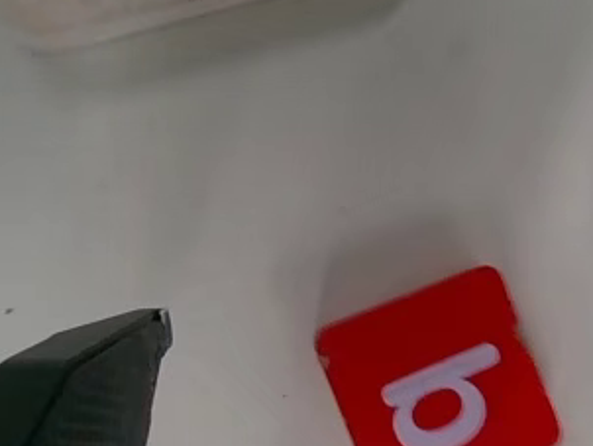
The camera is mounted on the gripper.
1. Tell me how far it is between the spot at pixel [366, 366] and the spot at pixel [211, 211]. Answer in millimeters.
That's roughly 41 mm.
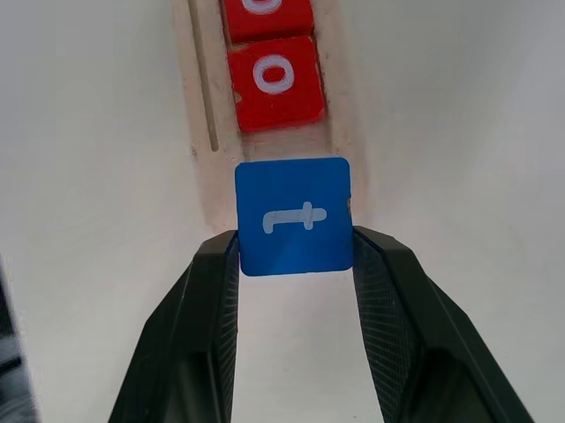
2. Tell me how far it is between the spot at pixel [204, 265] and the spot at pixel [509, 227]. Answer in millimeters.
That's roughly 131 mm.
